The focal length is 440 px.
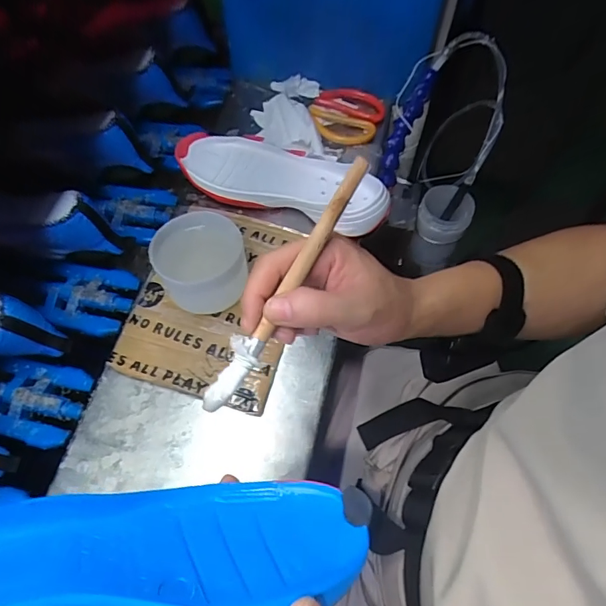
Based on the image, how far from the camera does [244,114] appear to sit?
2.283ft

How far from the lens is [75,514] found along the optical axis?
8.48 inches

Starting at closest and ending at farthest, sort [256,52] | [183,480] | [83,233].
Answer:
[183,480], [83,233], [256,52]

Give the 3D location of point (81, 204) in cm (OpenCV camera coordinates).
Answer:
(-26.1, -11.4, 52.1)

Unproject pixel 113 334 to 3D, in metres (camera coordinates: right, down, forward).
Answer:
(-0.233, 0.040, 0.533)

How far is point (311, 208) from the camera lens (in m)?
0.546

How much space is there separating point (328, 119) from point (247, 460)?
50.1 cm

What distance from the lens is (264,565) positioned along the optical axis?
212 millimetres

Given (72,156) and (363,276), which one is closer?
(363,276)

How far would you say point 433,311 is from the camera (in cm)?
31.5

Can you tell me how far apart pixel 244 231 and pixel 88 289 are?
0.213 m

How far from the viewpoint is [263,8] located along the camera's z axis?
60.3 centimetres

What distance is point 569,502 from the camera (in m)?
0.246

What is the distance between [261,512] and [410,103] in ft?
1.621

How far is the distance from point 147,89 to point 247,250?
36.1cm

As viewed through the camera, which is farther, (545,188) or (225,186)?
(545,188)

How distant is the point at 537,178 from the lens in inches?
55.38

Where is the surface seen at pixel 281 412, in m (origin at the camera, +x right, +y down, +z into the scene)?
(-0.023, 0.114, 0.448)

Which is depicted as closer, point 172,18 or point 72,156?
point 72,156

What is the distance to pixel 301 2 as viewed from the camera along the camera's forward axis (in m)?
0.561

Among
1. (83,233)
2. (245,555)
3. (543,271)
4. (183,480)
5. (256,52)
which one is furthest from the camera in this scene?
(256,52)

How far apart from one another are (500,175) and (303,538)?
1.307 m

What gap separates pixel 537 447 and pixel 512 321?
4.46 inches
